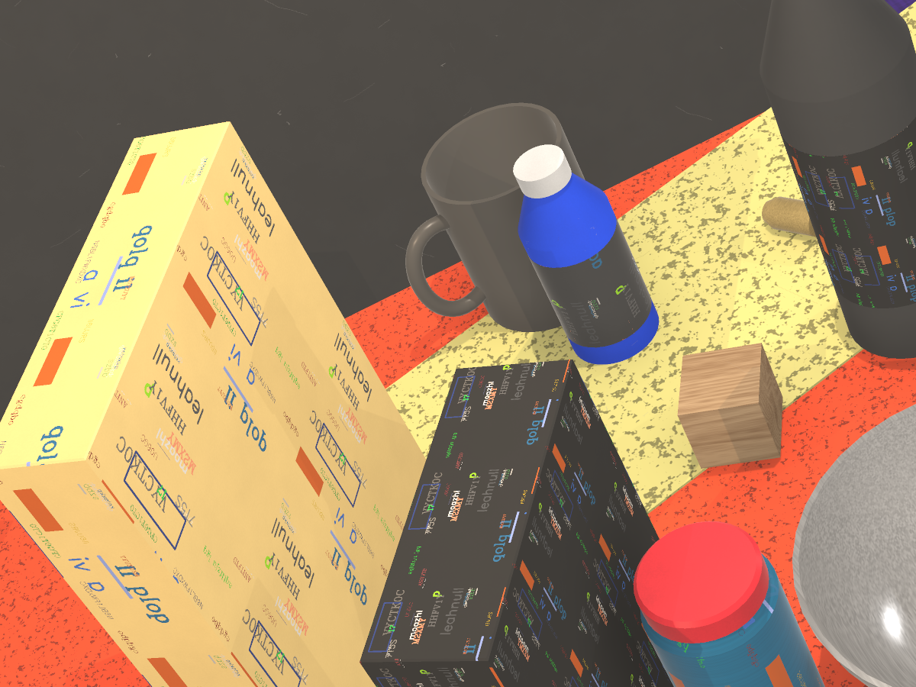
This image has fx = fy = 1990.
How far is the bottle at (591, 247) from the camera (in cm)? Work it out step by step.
True size: about 5.4 cm
Opposite edges: (536, 273), (622, 233)
Apparent size = sqrt((622 - 536)^2 + (273 - 233)^2) = 95 px
Distance from the camera = focal length * true size / apparent size = 1990 * 5.4 / 95 = 113.1 cm
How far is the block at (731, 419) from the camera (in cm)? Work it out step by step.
True size: about 6.2 cm
Opposite edges: (722, 349), (738, 462)
Apparent size = sqrt((738 - 722)^2 + (462 - 349)^2) = 114 px
Distance from the camera = focal length * true size / apparent size = 1990 * 6.2 / 114 = 108.2 cm
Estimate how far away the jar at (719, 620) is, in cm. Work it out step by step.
True size: about 6.2 cm
Opposite edges: (654, 649), (784, 593)
Apparent size = sqrt((784 - 654)^2 + (649 - 593)^2) = 142 px
Distance from the camera = focal length * true size / apparent size = 1990 * 6.2 / 142 = 86.9 cm
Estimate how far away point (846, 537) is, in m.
0.972
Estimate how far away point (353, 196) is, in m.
1.657
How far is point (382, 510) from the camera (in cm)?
102.3
